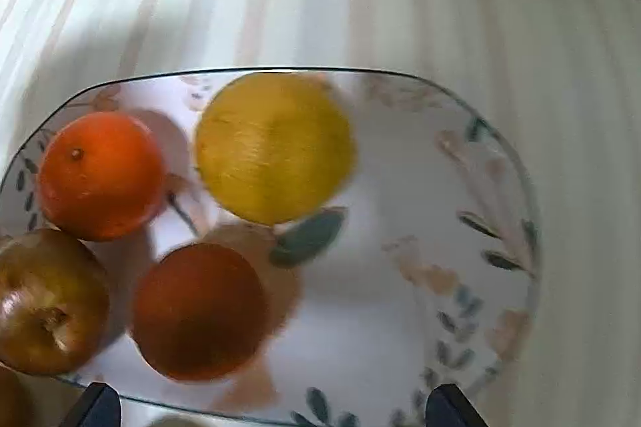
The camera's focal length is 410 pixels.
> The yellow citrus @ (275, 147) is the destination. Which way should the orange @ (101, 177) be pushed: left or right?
right
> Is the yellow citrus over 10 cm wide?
no
